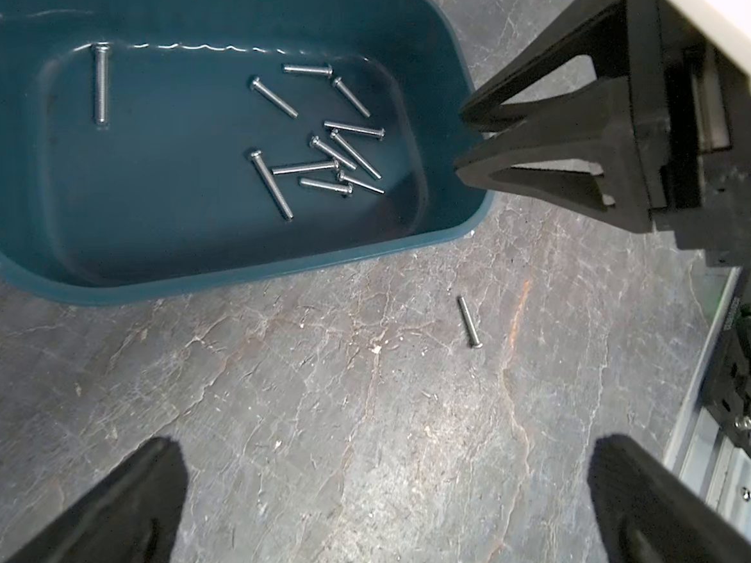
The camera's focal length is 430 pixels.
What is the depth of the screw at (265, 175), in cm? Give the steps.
True size: about 4.4 cm
Endpoints: (253, 151), (289, 220)
Apparent size = sqrt((289 - 253)^2 + (220 - 151)^2) = 78 px
Depth = focal length * true size / apparent size = 430 * 4.4 / 78 = 24.3 cm
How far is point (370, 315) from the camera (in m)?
0.260
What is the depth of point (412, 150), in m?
0.306
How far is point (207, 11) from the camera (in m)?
0.240
